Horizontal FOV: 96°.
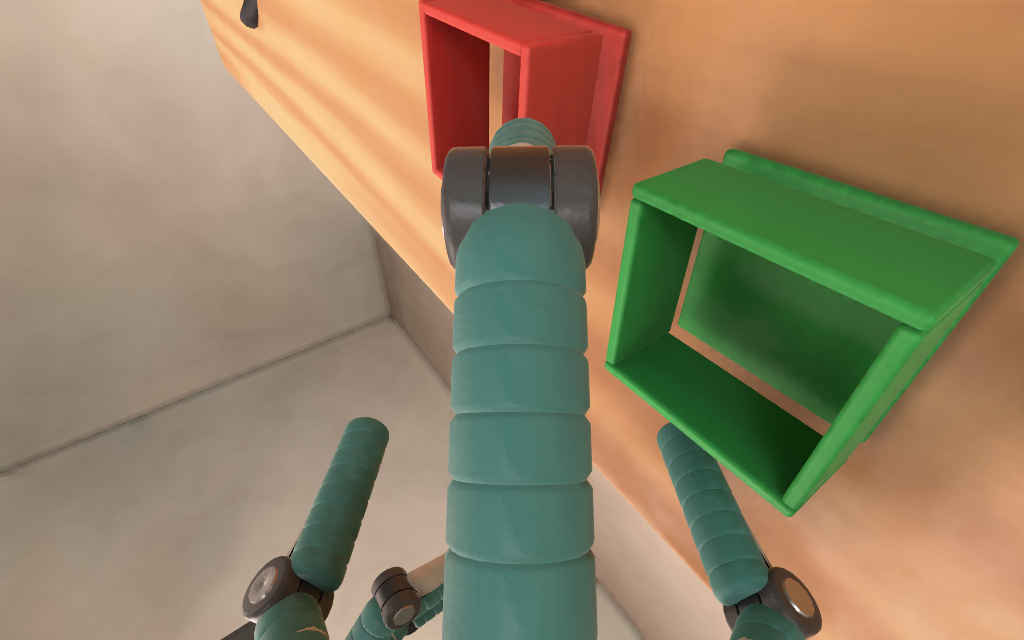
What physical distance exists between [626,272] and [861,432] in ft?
0.164

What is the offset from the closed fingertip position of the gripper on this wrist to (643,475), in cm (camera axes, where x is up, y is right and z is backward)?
(-5.0, 4.8, -4.9)

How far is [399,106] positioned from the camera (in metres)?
0.236

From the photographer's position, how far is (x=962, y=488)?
0.090 meters

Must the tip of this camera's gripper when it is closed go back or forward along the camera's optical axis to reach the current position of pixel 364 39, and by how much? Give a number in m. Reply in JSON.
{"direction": "forward", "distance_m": 0.108}

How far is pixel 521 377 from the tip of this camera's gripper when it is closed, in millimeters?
92

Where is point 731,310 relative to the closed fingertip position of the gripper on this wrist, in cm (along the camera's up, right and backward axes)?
(1.3, 5.1, 1.8)

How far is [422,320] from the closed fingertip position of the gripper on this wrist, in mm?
3013

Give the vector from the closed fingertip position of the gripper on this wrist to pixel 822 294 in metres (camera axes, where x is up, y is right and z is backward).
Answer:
(0.016, 0.060, 0.037)

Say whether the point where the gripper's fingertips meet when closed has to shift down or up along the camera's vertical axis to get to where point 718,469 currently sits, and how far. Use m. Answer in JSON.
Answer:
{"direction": "down", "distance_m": 0.030}

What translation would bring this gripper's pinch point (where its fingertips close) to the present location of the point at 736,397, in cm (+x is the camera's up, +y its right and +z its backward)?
(-0.7, 4.9, 2.4)

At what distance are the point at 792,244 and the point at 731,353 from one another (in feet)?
0.183

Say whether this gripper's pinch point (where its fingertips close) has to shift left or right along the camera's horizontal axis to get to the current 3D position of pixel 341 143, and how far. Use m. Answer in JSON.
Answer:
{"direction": "left", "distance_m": 0.130}

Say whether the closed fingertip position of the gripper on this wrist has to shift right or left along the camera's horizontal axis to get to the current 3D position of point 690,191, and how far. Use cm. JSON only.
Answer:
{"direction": "right", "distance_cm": 2.9}

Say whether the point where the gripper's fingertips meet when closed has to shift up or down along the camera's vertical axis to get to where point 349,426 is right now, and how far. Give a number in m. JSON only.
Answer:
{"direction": "down", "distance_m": 0.022}

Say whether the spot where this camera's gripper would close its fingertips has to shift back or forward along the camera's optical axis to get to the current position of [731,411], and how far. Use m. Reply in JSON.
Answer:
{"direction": "back", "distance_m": 0.028}

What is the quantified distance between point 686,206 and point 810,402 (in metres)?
0.060

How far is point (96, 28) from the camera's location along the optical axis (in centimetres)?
193.7

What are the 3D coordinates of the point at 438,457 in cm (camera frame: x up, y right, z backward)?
(-82.6, -44.2, -279.6)

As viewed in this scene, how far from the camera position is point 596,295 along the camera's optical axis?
0.532 feet
